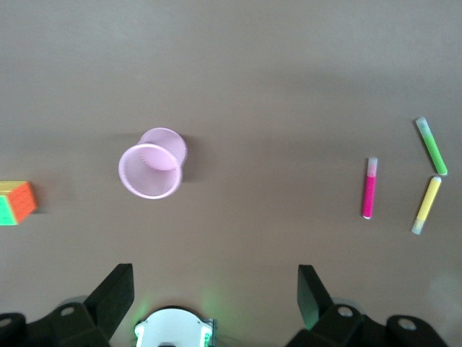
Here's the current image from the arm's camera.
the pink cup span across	0.087 m
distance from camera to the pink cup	0.499 m
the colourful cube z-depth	0.494 m
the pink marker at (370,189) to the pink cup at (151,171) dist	0.416 m
